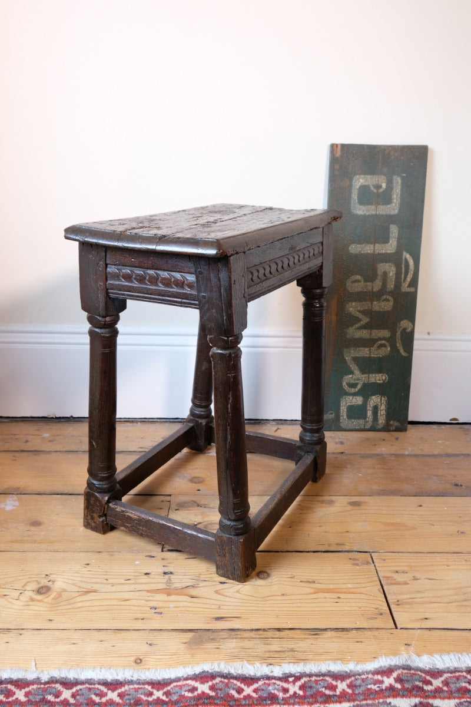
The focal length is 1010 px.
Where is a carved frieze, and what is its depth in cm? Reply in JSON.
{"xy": [151, 283], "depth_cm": 165.8}
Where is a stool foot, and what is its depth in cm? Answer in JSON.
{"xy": [235, 555], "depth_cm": 171.6}
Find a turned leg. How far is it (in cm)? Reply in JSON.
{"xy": [232, 462], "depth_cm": 169.2}
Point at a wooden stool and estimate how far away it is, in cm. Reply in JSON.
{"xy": [220, 294], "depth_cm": 159.1}
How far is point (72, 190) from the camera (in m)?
2.26
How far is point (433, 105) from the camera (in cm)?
219.9
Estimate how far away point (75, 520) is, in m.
1.91
